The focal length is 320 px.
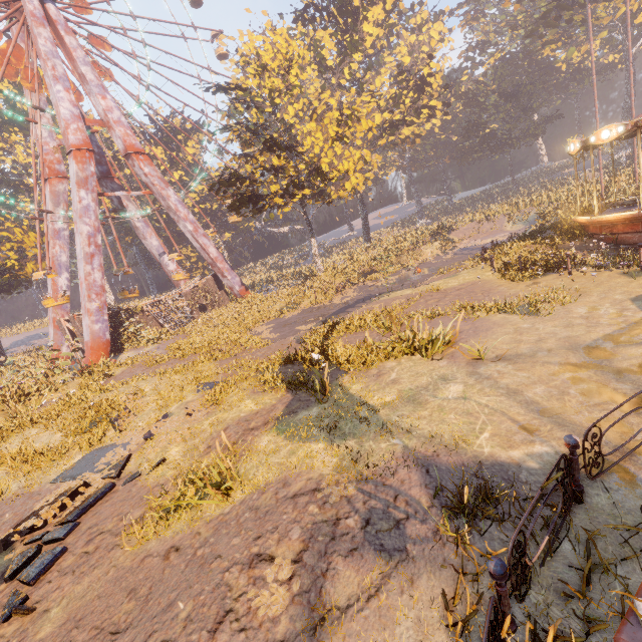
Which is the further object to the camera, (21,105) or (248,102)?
(21,105)

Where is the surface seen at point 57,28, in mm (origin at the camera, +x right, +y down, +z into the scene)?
(-20149, -22375, 24562)

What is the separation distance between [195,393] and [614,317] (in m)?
13.0

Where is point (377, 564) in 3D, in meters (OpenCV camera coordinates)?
(0.67, 2.87, 3.78)

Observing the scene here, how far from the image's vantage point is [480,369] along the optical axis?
7.67 metres

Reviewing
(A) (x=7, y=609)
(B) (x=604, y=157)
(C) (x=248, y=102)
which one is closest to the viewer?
(A) (x=7, y=609)

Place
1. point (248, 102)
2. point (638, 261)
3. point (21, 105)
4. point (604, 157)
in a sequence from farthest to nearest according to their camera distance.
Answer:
point (604, 157)
point (21, 105)
point (248, 102)
point (638, 261)

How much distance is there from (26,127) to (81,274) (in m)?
44.6

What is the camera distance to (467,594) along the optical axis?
121 inches

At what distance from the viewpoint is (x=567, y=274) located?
12703 mm

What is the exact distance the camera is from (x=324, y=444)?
6.61m

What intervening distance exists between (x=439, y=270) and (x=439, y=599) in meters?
20.9

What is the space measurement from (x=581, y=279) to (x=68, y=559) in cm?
1640

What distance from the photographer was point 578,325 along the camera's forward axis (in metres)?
8.42

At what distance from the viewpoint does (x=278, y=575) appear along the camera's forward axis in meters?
4.09

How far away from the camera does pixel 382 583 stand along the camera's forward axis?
3656 millimetres

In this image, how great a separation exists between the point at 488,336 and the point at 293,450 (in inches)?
254

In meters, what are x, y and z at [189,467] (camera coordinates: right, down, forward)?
(-3.04, 3.39, 7.41)

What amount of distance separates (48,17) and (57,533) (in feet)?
119

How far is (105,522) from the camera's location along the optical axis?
6.61m

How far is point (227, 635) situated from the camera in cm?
359

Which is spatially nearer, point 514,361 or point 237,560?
point 237,560

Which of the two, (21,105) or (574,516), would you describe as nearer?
(574,516)
